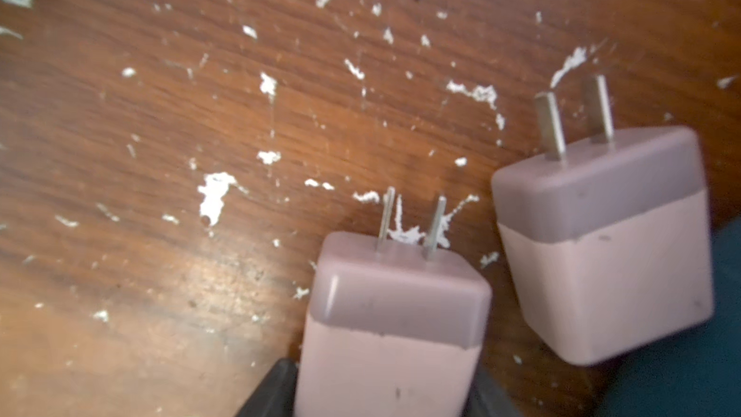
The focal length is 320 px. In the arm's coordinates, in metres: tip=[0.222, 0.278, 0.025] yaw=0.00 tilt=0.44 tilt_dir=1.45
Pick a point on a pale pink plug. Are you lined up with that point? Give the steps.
Pale pink plug: at (391, 352)
Where the gripper would land: (366, 377)
Gap right in the image ≈ 0.005 m
Gap up in the image ≈ 0.016 m
Image right, in the arm's axes = (cos(yaw), sin(yaw)) = (cos(0.00), sin(0.00)) = (1.000, 0.000)
Image up, in the arm's axes = (-sin(yaw), cos(yaw)) = (0.000, 1.000)
Move = gap right × image right + gap up × image up = 0.005 × (1.000, 0.000) + 0.016 × (0.000, 1.000) = (0.005, 0.016) m
New position = tip + move = (0.222, 0.278) + (0.005, 0.016) = (0.227, 0.294) m
Length of the move = √(0.005² + 0.016²) = 0.017 m
Lined up (within 0.02 m)? 0.017 < 0.02, so yes
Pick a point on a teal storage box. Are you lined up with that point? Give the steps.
Teal storage box: at (706, 352)
Where the gripper would land: (366, 377)
Gap right in the image ≈ 0.081 m
Gap up in the image ≈ 0.016 m
Image right, in the arm's axes = (cos(yaw), sin(yaw)) = (cos(0.00), sin(0.00)) = (1.000, 0.000)
Image up, in the arm's axes = (-sin(yaw), cos(yaw)) = (0.000, 1.000)
Move = gap right × image right + gap up × image up = 0.081 × (1.000, 0.000) + 0.016 × (0.000, 1.000) = (0.081, 0.016) m
New position = tip + move = (0.222, 0.278) + (0.081, 0.016) = (0.303, 0.294) m
Length of the move = √(0.081² + 0.016²) = 0.083 m
Lined up (within 0.02 m)? 0.083 ≥ 0.02, so no
